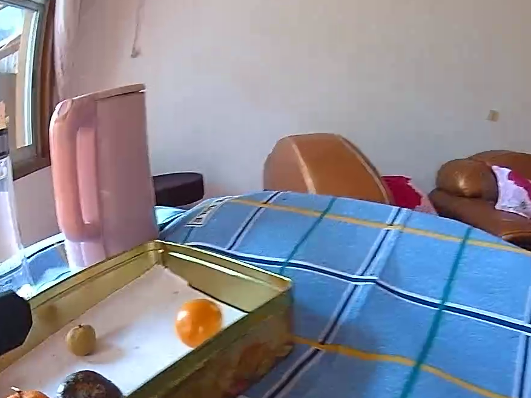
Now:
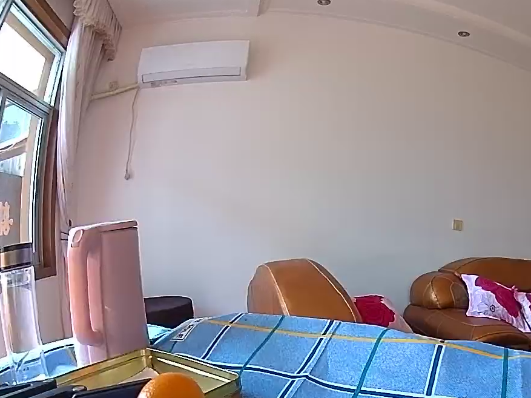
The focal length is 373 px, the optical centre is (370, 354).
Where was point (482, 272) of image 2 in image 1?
[515, 167]
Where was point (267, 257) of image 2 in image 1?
[288, 132]
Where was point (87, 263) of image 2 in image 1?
[77, 140]
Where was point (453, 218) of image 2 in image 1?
[489, 108]
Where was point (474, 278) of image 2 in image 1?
[506, 171]
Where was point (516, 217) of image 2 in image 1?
out of view
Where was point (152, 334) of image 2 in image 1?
[161, 219]
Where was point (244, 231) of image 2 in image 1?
[263, 104]
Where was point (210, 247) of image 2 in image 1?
[224, 121]
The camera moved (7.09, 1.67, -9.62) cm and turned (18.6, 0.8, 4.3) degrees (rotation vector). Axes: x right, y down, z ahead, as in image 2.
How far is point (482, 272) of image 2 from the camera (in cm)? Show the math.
Match in image 1: (515, 167)
Lens distortion: too large to triangulate
Estimated depth: about 272.2 cm
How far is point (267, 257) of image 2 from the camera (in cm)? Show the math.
Match in image 1: (288, 132)
Lens distortion: too large to triangulate
Estimated depth: about 246.0 cm
